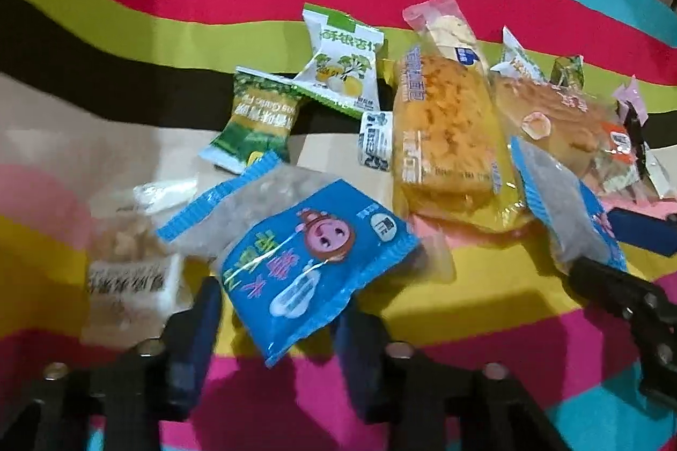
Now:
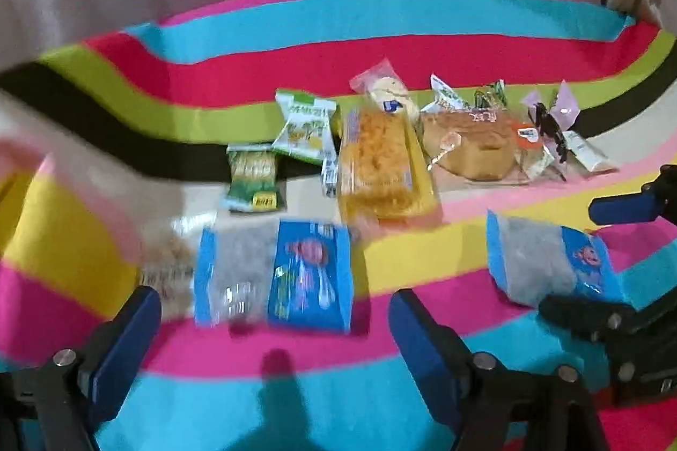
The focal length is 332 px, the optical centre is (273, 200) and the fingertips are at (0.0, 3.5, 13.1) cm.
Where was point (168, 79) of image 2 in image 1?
out of view
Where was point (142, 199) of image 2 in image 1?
[94, 153]
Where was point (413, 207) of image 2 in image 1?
[496, 214]
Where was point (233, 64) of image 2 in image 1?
out of view
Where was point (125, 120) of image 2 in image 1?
[82, 38]
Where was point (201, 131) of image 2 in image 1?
[193, 53]
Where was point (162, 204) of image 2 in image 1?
[124, 158]
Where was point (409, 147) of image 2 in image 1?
[485, 119]
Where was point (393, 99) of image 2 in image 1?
[464, 47]
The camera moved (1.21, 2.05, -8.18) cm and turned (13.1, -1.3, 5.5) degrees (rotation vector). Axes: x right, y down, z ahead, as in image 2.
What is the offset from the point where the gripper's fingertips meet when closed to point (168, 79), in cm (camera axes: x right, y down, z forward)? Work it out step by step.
In image 1: out of view, so can't triangulate
Depth ≈ 30.5 cm
Right of the camera ≈ -10.6 cm
Down from the camera ≈ -12.2 cm
From the fingertips = (right, down, depth) − fingertips = (-10.6, -12.2, 30.5) − (0.0, 3.5, 13.1) = (-10.6, -15.7, 17.4) cm
Would closing now pinch that exact spot? no
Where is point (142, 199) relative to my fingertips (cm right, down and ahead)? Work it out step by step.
In image 1: (94, 153)
Lens distortion: large, but it mostly cancels out here
Corrected for the turn = (94, 153) rotated by (-13.1, 1.3, -5.5) degrees = (104, 246)
Parallax in y = 246 − 199 = 47 px
Pixels from centre = 246 − 200 = 46 px
Depth = (focal length × move down − pixels from centre × move ahead) ÷ parallax = (332 × 2.05 − 46 × (-8.18)) ÷ 47 = (680.6 − (-376.28)) ÷ 47 = 1056.88 ÷ 47 = 22.5 cm
Right of the camera ≈ -9.5 cm
Down from the camera ≈ -0.1 cm
From the fingertips = (right, down, depth) − fingertips = (-9.5, -0.1, 22.5) − (0.0, 3.5, 13.1) = (-9.5, -3.6, 9.4) cm
Would closing now pinch that exact spot? no
